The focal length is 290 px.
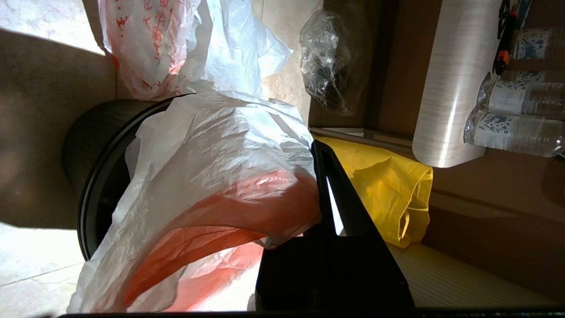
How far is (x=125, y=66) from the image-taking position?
45.2 cm

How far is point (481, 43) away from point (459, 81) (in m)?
0.090

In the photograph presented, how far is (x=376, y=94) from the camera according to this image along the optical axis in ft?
3.337

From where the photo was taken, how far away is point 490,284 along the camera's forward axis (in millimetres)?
650

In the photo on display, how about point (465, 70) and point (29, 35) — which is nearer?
point (29, 35)

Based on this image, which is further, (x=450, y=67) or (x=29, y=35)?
(x=450, y=67)

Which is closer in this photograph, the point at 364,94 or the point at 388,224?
the point at 388,224

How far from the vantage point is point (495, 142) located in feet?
1.884

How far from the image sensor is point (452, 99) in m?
0.563

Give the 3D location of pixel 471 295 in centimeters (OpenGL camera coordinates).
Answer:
(42.0, -29.2, -62.5)

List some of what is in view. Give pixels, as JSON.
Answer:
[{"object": "new bag", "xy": [146, 49]}, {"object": "full trash bag", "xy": [220, 145]}, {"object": "black bin", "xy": [85, 168]}]

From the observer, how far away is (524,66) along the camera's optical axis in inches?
25.30

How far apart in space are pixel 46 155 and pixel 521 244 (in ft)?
3.737

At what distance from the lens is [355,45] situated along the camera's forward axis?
0.789 metres

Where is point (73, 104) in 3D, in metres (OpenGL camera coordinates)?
(-0.322, 0.090, -0.452)

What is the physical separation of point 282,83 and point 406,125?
18.51 inches

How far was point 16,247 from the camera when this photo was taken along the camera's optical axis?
445 millimetres

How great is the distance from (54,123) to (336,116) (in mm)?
673
